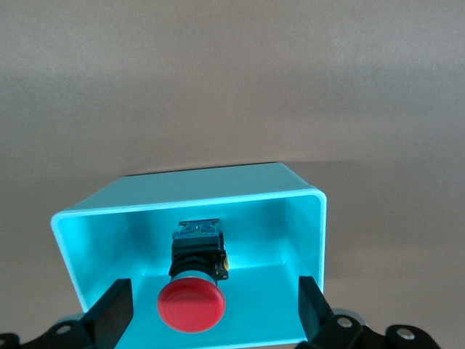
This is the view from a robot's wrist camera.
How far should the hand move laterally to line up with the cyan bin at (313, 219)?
Right 5.6 cm
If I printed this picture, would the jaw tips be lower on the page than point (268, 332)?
No
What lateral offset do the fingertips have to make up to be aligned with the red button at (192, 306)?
Left 1.4 cm
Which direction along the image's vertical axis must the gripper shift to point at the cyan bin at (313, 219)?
Up
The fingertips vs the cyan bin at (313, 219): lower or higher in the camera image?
Lower
